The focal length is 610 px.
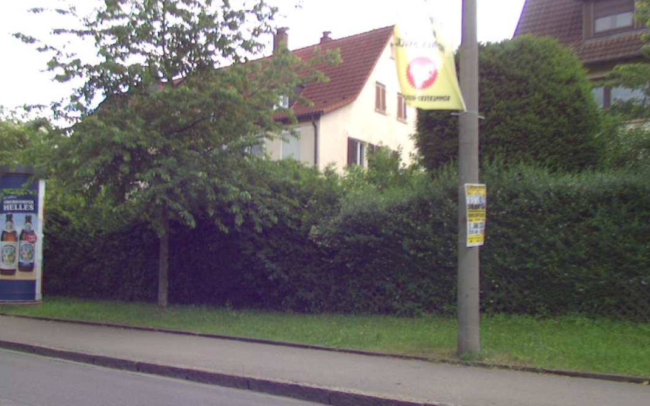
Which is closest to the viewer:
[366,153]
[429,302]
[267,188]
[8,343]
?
[8,343]

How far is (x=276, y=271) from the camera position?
14.4 metres

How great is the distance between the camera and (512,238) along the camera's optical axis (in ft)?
39.4

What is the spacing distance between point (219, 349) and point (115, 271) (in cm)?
937

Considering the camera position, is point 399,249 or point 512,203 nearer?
point 512,203

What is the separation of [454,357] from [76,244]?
46.3 feet

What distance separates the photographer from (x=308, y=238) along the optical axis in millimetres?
14190

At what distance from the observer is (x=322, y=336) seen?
10534mm

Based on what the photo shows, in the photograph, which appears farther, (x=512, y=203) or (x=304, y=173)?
(x=304, y=173)

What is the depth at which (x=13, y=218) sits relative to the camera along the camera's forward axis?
52.6ft

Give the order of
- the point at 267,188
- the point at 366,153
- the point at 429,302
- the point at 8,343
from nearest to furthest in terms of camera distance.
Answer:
the point at 8,343
the point at 429,302
the point at 267,188
the point at 366,153

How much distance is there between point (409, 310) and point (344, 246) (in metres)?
1.92

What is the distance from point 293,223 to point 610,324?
666 cm

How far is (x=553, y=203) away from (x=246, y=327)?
238 inches

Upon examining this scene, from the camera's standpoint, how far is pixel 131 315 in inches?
532

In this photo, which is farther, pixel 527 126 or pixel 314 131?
pixel 314 131

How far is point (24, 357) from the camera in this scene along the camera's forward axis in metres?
9.88

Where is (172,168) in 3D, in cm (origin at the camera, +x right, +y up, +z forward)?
(-315, 71, 1231)

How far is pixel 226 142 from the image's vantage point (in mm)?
15348

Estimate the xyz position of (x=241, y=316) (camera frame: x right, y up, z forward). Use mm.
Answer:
(-1906, -2529, 13665)

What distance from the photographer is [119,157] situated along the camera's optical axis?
41.0 feet

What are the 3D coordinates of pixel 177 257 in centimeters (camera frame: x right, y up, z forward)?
(-411, -145, 1651)

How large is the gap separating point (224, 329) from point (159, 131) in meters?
4.42
